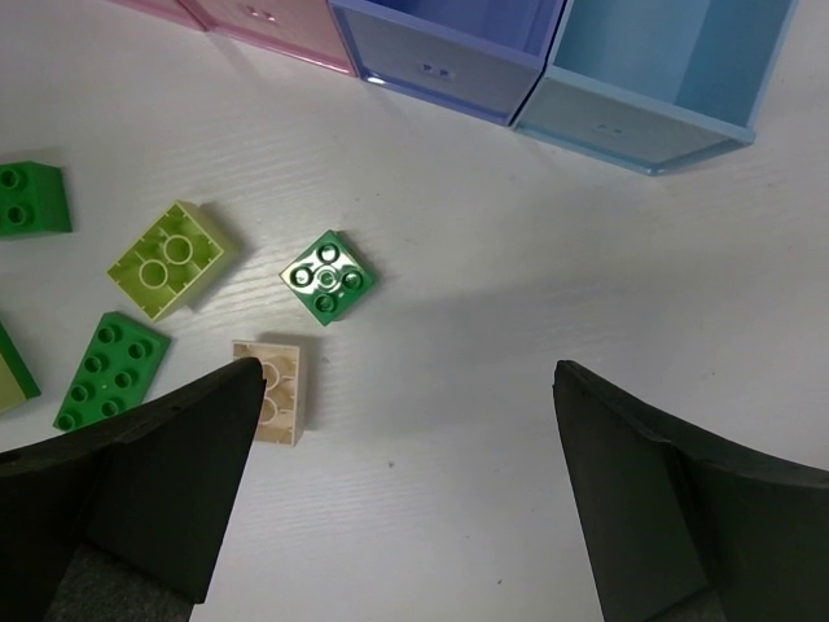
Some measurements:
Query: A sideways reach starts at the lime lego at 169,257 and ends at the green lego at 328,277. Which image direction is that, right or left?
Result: right
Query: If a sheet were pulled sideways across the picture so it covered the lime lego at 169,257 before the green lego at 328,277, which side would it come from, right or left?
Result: left
